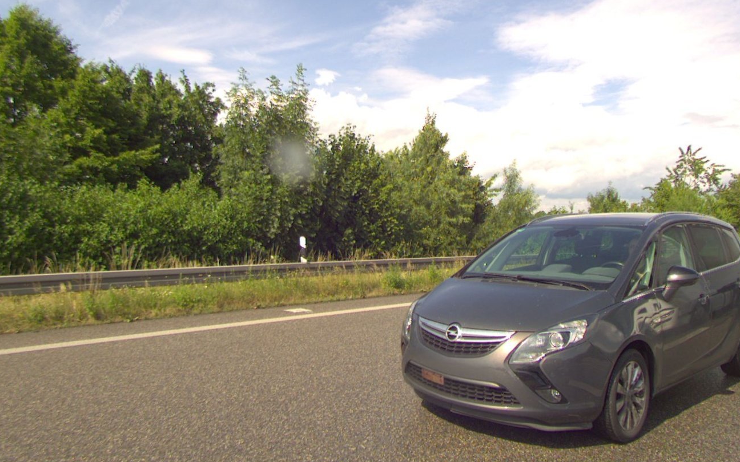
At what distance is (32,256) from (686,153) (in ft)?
177

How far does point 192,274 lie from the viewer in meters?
10.9

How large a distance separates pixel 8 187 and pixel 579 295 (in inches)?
458

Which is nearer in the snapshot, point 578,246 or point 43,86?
point 578,246

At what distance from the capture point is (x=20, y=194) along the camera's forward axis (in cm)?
1186

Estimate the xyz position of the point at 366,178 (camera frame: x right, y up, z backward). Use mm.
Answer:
(-119, 1593, -17672)

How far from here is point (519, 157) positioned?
86.7 feet

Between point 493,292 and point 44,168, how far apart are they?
12787mm

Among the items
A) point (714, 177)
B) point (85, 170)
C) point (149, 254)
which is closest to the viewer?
point (149, 254)

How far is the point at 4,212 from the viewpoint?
36.1ft

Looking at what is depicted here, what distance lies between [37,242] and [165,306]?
3669 millimetres

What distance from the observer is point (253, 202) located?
14777 mm

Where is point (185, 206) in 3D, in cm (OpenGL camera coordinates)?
(-457, 59, -1395)

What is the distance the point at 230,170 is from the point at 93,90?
5.56 meters

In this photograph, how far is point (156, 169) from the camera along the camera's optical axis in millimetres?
18927

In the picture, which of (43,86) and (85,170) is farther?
(43,86)

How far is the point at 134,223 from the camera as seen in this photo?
12.5 metres

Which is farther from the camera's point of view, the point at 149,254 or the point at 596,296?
the point at 149,254

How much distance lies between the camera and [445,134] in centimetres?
2519

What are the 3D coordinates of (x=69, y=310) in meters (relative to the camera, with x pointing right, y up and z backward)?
(-4.82, -1.23, -8.99)

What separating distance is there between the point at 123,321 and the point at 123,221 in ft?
12.8

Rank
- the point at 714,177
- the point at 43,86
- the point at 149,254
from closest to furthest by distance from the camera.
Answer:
the point at 149,254, the point at 43,86, the point at 714,177

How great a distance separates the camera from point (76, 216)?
12181mm
